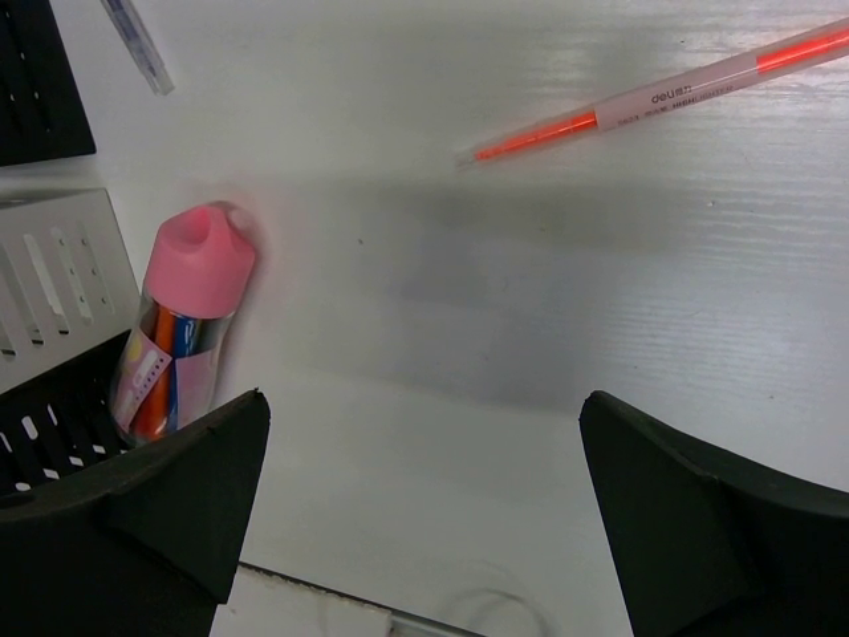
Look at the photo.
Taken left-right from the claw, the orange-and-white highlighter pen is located 118 mm right.
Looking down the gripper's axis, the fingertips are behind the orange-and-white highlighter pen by 80 mm.
